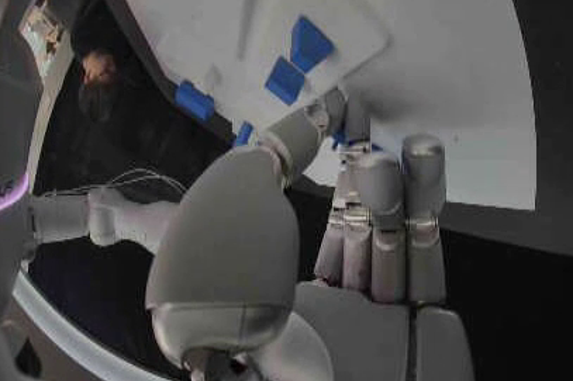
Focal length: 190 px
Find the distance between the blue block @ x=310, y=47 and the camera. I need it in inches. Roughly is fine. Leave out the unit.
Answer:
3
